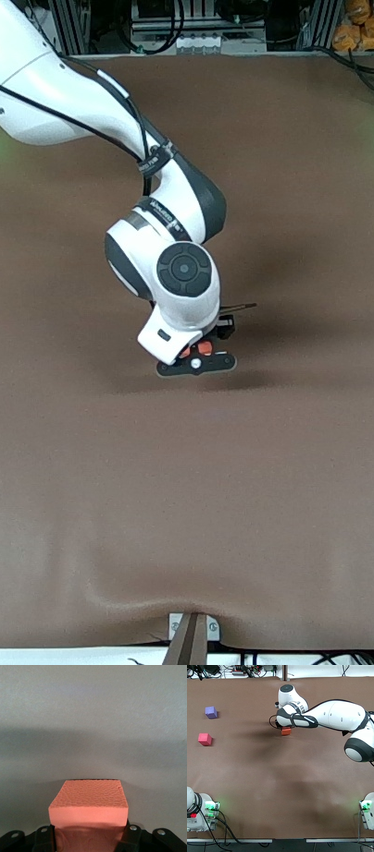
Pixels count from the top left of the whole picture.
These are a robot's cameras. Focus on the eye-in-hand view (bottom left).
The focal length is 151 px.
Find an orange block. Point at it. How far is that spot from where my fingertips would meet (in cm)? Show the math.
Where the fingertips would meet: pixel (92, 814), depth ~ 16.4 cm
Orange block: pixel (88, 805), depth ~ 11.7 cm
Forward = object depth - fingertip depth = 11.7 - 16.4 = -4.7 cm
Right of the fingertips ~ 0.0 cm
Down from the fingertips ~ -2.4 cm
Straight-line distance = sqrt(forward**2 + right**2 + down**2) = sqrt((-4.7)**2 + 0.0**2 + (-2.4)**2) = 5.3 cm
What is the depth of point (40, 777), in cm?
17.1
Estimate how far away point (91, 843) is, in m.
0.120
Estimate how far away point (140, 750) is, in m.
0.167
